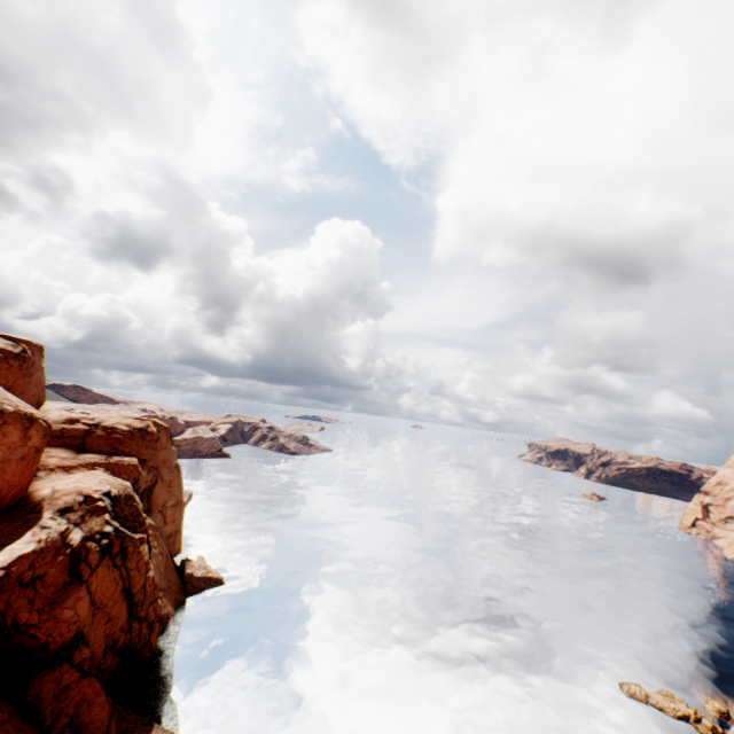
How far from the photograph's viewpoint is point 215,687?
3188 cm

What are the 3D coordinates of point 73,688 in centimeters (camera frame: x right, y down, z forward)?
(-1921, 2109, 2406)

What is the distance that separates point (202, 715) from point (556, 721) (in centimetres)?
3031

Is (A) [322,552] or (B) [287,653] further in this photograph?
(A) [322,552]

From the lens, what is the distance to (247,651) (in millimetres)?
36531

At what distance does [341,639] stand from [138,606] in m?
20.9

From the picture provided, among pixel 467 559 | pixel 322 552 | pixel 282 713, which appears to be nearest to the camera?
pixel 282 713

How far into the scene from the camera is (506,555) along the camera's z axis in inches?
2717

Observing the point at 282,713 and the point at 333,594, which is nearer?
the point at 282,713

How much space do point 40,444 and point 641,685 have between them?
206 feet

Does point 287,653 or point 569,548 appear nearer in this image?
point 287,653

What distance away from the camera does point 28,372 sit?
36250mm

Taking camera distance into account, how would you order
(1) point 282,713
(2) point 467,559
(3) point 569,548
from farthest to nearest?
(3) point 569,548, (2) point 467,559, (1) point 282,713

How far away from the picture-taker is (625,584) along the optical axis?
62656mm

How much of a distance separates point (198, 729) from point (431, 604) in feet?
99.7

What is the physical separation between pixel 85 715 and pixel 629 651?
5471cm

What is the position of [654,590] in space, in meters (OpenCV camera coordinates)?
(48.31, 37.51, 61.72)

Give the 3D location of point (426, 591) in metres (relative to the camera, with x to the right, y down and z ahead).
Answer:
(8.44, 32.04, 52.44)

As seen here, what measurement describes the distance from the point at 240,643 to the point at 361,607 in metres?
15.4

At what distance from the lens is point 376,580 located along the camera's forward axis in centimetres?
5378

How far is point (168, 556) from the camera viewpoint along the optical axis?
44719 mm

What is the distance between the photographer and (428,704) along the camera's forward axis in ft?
107

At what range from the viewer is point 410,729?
30016mm
